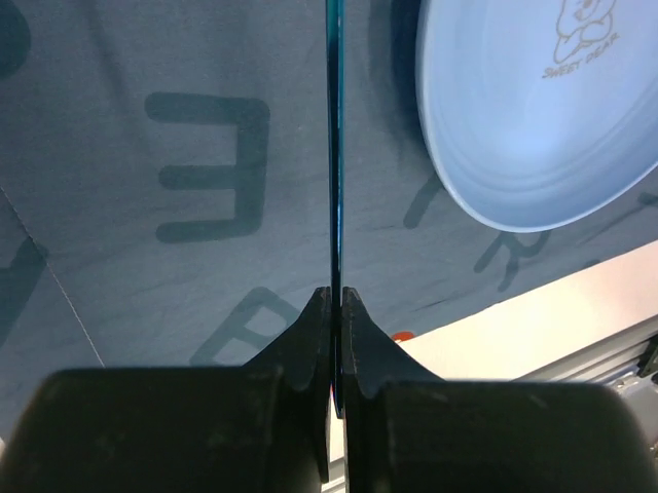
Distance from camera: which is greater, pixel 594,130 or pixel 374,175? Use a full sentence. Of the pair pixel 594,130 and pixel 374,175, the one farther out is pixel 594,130.
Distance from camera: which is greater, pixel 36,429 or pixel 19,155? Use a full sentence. Of the pair pixel 36,429 and pixel 19,155, the one farther out is pixel 19,155.
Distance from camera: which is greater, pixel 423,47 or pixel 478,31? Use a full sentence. Of the pair pixel 423,47 and pixel 478,31, the one farther out is pixel 478,31.
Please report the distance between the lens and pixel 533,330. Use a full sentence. In this image, the depth of pixel 533,330 is roughly 33.0 centimeters.
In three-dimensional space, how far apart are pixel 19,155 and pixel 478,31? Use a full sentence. The estimated distance from pixel 478,31 to pixel 19,155 is 17.1 centimeters.
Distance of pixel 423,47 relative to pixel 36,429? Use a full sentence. In the real scene, pixel 36,429 and pixel 423,47 are separated by 13.9 centimeters, point to point.
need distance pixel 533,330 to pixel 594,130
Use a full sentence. From pixel 533,330 to pixel 594,130 it is 17.3 centimeters.
